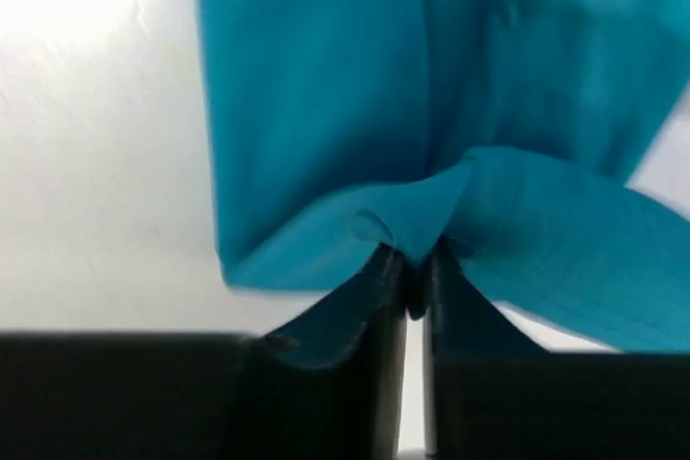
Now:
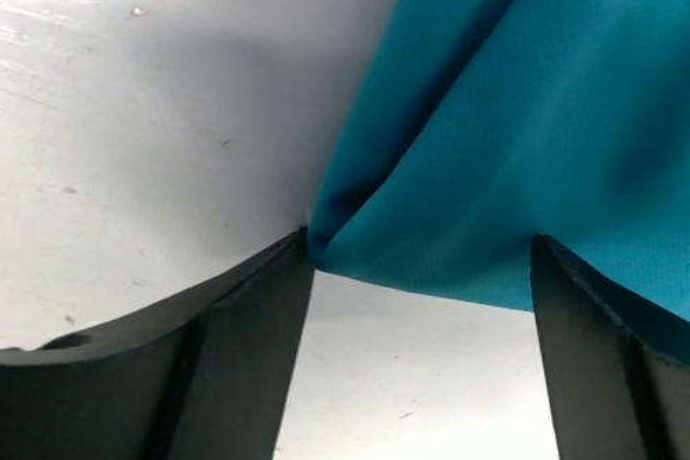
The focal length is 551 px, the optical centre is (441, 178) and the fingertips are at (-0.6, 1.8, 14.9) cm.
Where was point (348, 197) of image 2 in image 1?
[223, 240]
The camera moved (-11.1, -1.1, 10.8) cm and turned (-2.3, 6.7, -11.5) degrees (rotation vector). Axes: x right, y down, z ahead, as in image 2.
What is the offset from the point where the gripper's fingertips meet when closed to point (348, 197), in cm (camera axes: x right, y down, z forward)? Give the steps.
Same point in image 1: (223, 240)
Lens distortion: small
Without the rotation = (223, 240) rotated by (2.3, -6.7, 11.5) degrees = (139, 167)
Disparity in x = 139 - 348 = -209 px
Pixels from centre = 139 - 441 = -302 px
Depth = (focal length * move right - pixels from centre * move ahead) / disparity = (551 * (-11.1) - (-302) * 10.8) / (-209) = (-6116.1 - (-3261.6)) / (-209) = -2854.5 / (-209) = 13.7 cm
Right of the camera = (x - centre x) * depth / focal length = (348 - 441) * 13.7 / 551 = -2.3 cm
Down from the camera = (y - centre y) * depth / focal length = (197 - 178) * 13.7 / 551 = 0.5 cm
From the fingertips = (right, down, depth) - fingertips = (-2.3, 0.5, 13.7) - (-0.6, 1.8, 14.9) = (-1.7, -1.3, -1.2) cm
Would closing now pinch that exact spot? maybe
